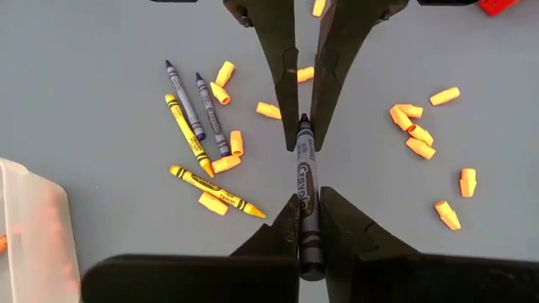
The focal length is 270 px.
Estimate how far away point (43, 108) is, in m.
0.259
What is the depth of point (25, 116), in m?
0.256
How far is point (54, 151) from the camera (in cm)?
24.8
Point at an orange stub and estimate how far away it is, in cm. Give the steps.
Pixel: (448, 215)
Opposite edges: (440, 201), (454, 229)
Apparent size = sqrt((454 - 440)**2 + (229 - 201)**2) = 31 px
Real size ~ 2.6 cm
Distance = focal length * real size / apparent size = 270 * 2.6 / 31 = 22.6 cm
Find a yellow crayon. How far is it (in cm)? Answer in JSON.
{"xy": [203, 159], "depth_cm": 24.2}
